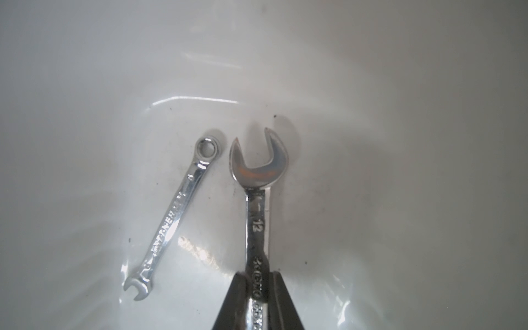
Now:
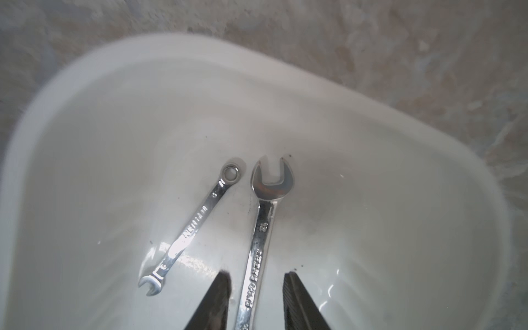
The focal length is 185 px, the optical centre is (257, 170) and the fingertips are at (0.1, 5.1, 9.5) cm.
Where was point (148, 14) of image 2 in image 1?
out of view
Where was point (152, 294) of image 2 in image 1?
[140, 299]
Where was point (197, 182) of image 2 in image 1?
[168, 163]
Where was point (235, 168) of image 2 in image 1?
[212, 142]
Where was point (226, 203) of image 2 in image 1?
[206, 185]
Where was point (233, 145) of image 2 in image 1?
[205, 113]
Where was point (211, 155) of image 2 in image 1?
[179, 130]
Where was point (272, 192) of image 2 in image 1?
[260, 177]
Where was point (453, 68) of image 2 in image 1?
out of view
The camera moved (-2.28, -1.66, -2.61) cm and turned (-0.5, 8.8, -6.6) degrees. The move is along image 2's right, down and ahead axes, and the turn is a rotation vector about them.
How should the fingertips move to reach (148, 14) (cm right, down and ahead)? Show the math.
Match in image 1: out of view, so can't triangulate
Depth ≈ 10.3 cm
Right of the camera ≈ -6.1 cm
Down from the camera ≈ -8.1 cm
Offset = (right, down, depth) − fingertips = (-6.1, -8.1, 10.3) − (0.1, 5.1, 9.5) = (-6.2, -13.2, 0.8) cm
Between the fingers? no
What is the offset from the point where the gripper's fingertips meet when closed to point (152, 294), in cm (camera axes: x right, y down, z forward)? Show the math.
Match in image 1: (140, 299)
Lens distortion: small
With the camera's turn undone = (140, 299) rotated by (0.5, -8.8, 6.6) degrees = (80, 295)
Parallax in x = 80 − 152 = -72 px
Pixels from centre = 80 − 257 = -177 px
Depth = (focal length × move right − pixels from centre × move ahead) ÷ parallax = (185 × (-2.28) − (-177) × (-2.61)) ÷ (-72) = (-421.8 − 461.97) ÷ (-72) = -883.77 ÷ (-72) = 12.3 cm
Right of the camera ≈ -7.0 cm
Down from the camera ≈ 7.7 cm
Offset = (right, down, depth) − fingertips = (-7.0, 7.7, 12.3) − (0.1, 5.1, 9.5) = (-7.1, 2.6, 2.8) cm
Between the fingers? no
